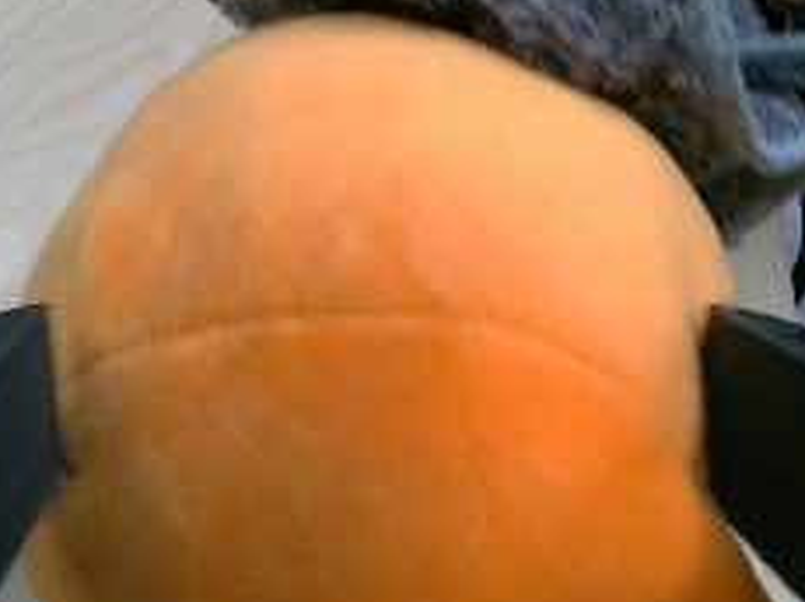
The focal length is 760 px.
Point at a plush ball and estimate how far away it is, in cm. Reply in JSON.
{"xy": [379, 281], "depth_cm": 7.8}
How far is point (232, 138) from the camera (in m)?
0.087
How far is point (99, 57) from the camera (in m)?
0.279
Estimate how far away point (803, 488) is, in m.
0.076
